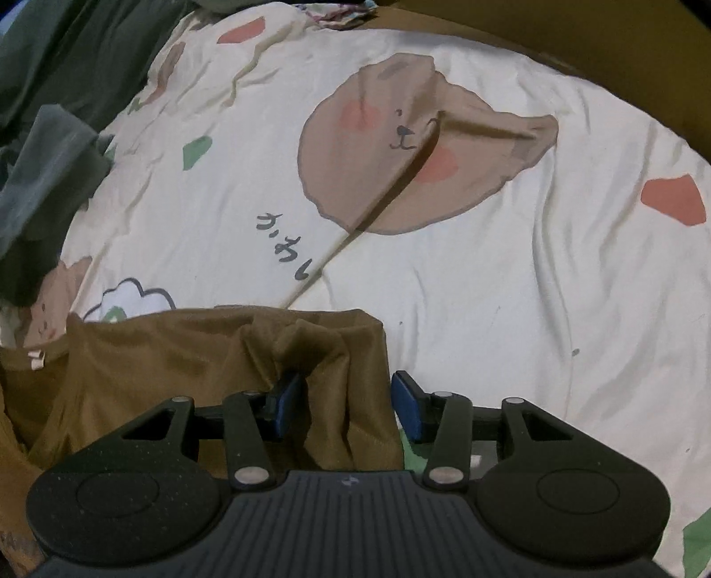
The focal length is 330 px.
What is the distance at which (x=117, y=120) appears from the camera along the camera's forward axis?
1.410 feet

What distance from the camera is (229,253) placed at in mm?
218

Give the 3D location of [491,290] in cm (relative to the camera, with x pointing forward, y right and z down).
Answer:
(16.3, 7.1, -0.7)

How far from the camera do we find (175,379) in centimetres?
16.0

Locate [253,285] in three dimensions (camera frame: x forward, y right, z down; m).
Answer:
(0.200, -0.064, -0.011)

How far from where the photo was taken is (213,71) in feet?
1.10

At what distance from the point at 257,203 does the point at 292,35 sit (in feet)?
1.07

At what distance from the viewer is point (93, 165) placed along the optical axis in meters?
0.31

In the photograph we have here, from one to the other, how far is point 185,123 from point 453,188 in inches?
13.10

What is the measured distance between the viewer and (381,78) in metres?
0.25

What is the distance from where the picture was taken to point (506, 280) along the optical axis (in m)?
0.16

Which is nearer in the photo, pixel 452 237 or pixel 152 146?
pixel 452 237

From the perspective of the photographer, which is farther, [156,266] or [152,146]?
[152,146]

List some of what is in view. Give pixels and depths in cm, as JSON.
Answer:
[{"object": "cream bedsheet", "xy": [510, 284], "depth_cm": 16.2}]

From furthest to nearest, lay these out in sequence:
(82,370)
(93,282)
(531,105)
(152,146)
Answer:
(152,146) → (93,282) → (531,105) → (82,370)

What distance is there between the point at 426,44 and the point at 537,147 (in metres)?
0.20

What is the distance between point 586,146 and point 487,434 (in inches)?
8.95

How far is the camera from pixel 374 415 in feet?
0.42
